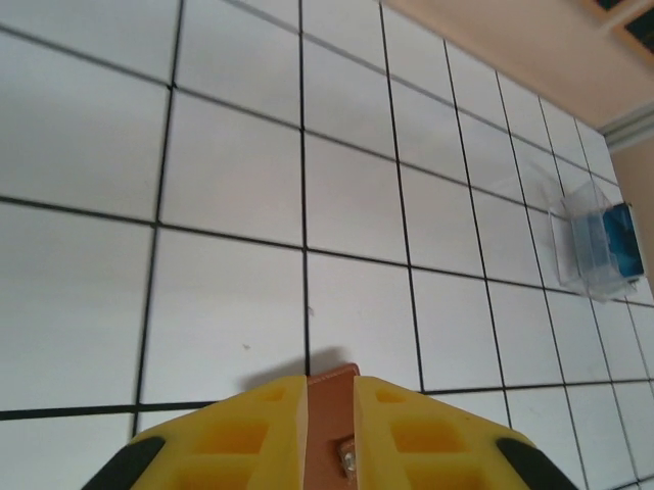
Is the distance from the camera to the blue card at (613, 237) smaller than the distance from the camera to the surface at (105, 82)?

No

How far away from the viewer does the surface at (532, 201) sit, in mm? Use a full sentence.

Relative to the camera, the surface at (532, 201) sits at a depth of 484 mm.

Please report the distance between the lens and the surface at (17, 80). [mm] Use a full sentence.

In this image, the depth of the surface at (17, 80) is roughly 218 mm.

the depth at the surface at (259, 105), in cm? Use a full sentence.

The surface at (259, 105) appears at a camera distance of 30.2 cm.

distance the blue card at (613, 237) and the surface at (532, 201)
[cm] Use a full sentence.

A string stretched from the blue card at (613, 237) to the surface at (532, 201) would measure 9.4 cm.

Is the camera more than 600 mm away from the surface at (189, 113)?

No

